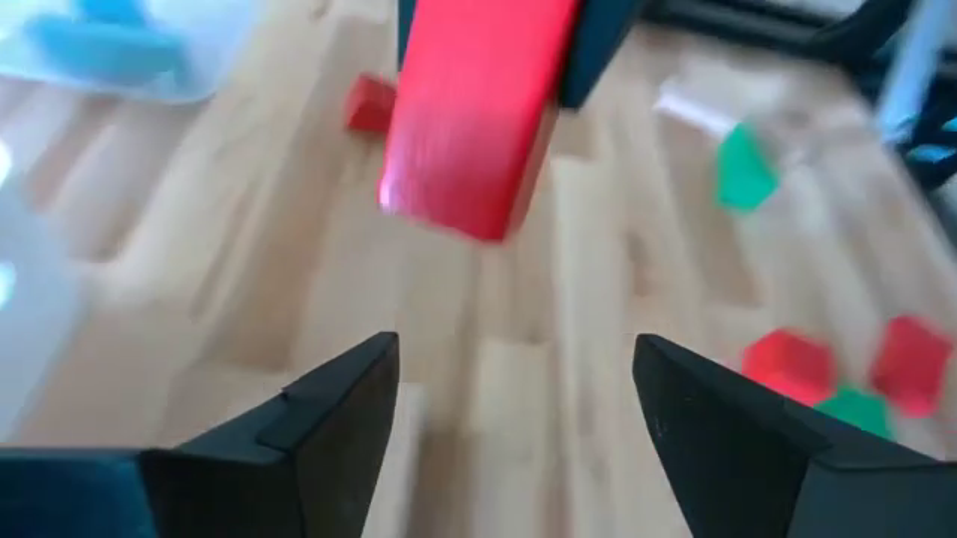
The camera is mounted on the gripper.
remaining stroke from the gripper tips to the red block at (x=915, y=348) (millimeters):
155
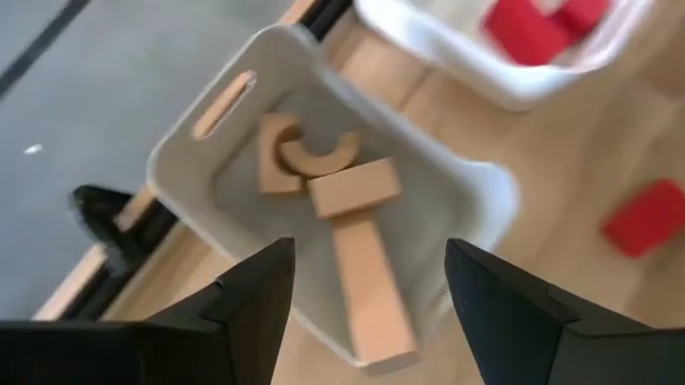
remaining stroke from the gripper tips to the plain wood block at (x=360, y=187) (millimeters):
147
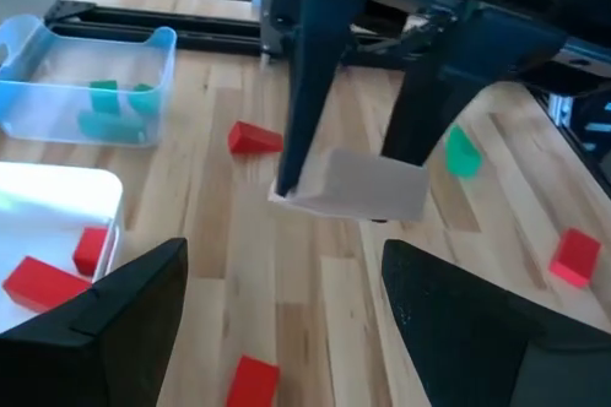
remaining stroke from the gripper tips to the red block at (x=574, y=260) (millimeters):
244
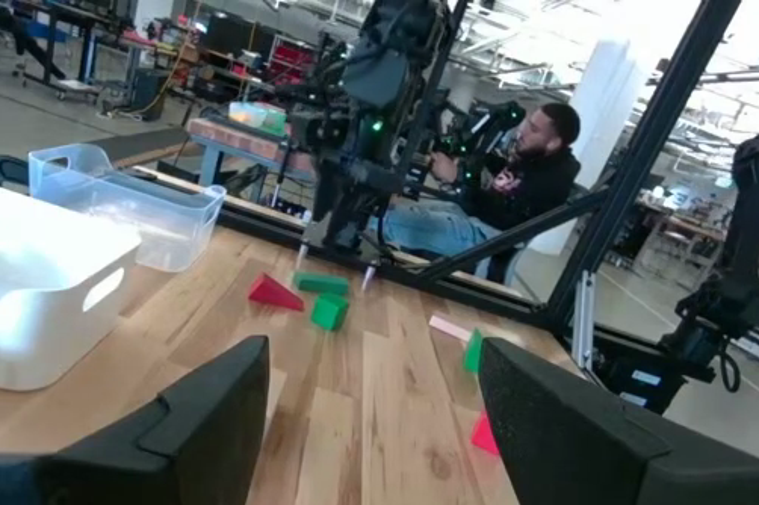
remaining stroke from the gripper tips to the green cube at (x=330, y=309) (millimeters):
410
